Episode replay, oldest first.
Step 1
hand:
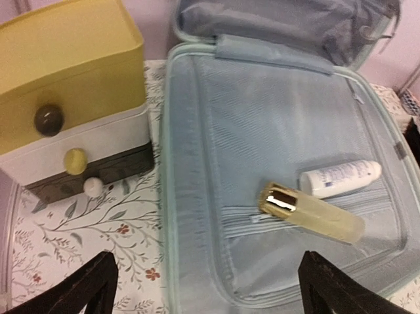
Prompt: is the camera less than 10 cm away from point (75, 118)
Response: no

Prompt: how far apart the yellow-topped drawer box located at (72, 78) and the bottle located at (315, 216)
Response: 30.4 cm

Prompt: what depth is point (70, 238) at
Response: 26.8 cm

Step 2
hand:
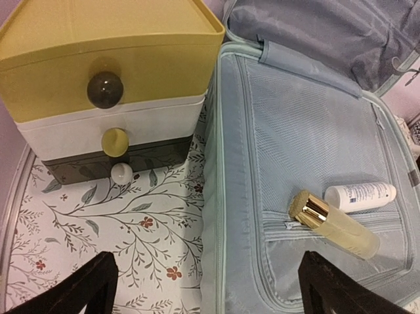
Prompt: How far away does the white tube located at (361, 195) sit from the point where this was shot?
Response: 28.1 cm

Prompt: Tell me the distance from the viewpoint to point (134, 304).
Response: 22.1 cm

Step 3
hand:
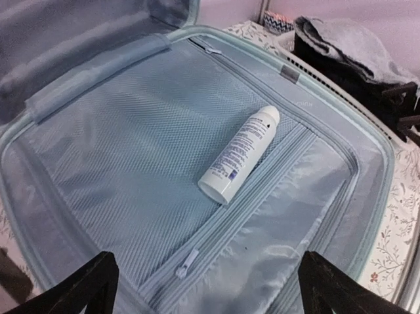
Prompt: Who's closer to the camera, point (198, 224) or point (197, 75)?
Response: point (198, 224)

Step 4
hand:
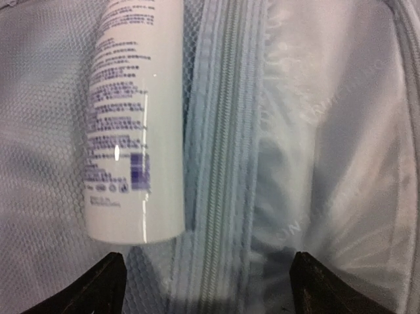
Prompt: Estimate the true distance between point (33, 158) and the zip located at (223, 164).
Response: 10.9 cm

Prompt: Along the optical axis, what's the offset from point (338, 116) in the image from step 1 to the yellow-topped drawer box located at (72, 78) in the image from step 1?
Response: -21.0 cm

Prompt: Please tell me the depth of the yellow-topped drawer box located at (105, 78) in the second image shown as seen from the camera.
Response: 14.7 cm

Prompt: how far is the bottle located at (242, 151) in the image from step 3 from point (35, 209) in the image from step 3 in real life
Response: 24.4 cm

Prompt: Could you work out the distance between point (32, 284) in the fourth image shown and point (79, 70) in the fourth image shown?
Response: 13.0 cm

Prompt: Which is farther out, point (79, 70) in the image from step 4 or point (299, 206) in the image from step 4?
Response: point (79, 70) in the image from step 4

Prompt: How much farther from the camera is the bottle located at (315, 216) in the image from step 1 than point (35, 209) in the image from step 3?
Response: 7.1 cm

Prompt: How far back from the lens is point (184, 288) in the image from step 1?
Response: 17.2 cm

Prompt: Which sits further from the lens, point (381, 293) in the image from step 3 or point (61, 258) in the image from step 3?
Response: point (381, 293) in the image from step 3

